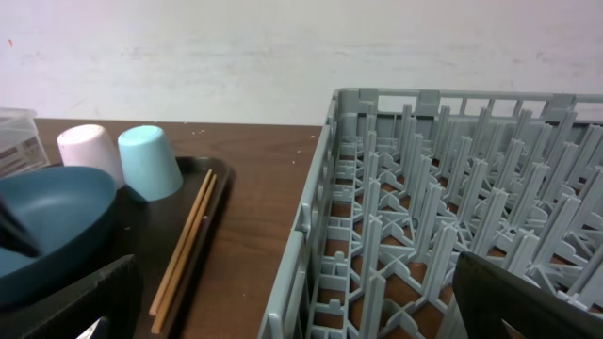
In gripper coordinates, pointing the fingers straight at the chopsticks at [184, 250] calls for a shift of 122 mm left and 140 mm down.
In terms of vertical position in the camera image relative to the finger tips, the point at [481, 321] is further down.
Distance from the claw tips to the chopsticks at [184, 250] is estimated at 261 mm.
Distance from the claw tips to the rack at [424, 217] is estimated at 226 mm.
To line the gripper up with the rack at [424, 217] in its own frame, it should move 117 mm right and 91 mm down.
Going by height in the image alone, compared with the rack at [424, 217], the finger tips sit lower.
